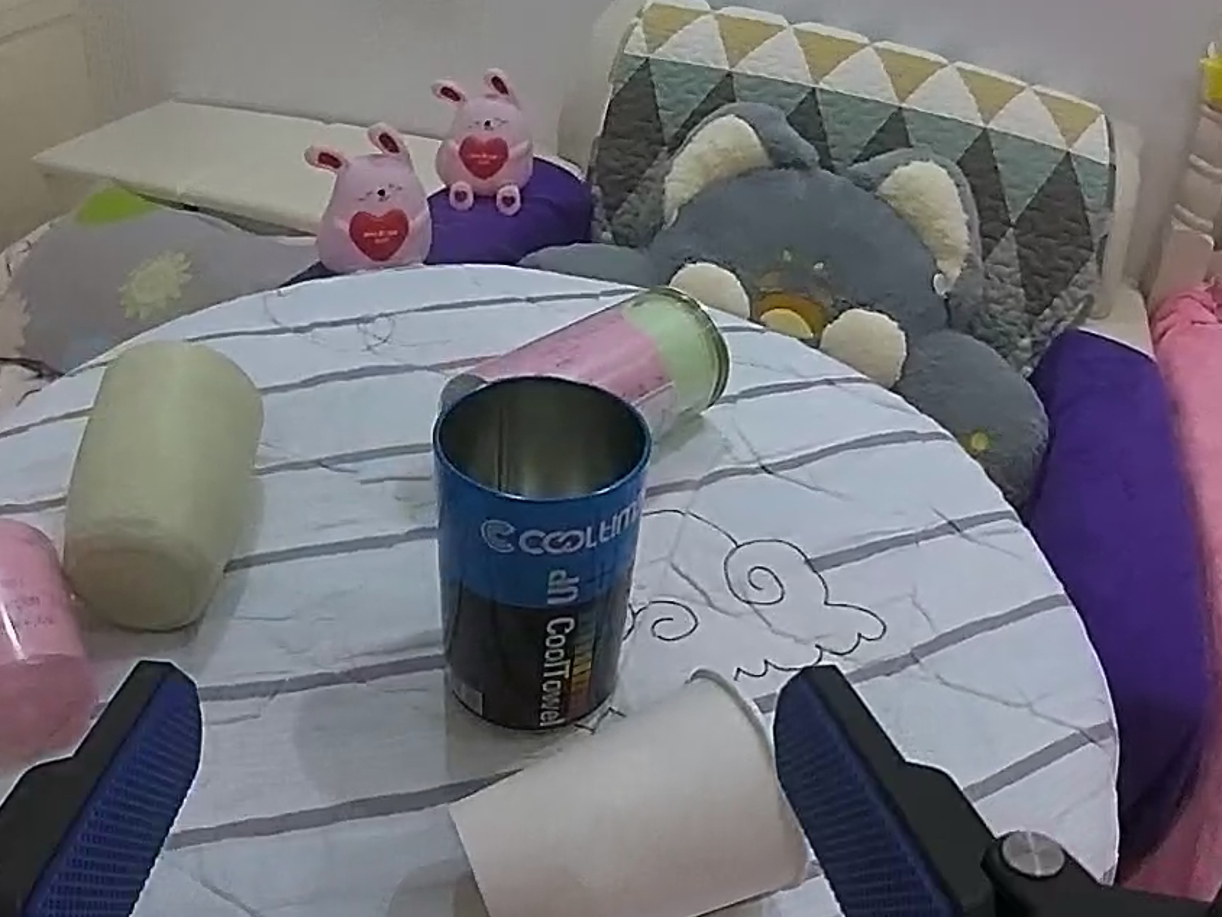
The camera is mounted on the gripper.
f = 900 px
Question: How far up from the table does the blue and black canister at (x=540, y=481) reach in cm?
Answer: 10.2

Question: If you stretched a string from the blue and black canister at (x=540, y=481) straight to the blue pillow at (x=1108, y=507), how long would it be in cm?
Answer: 58.9

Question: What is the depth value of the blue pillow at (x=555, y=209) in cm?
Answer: 104.3

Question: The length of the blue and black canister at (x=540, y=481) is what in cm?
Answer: 11.8

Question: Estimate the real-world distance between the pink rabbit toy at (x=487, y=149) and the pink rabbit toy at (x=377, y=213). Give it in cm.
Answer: 23.6

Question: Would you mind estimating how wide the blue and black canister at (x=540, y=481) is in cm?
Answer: 5.8

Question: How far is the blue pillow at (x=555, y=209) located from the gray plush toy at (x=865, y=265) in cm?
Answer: 37.3

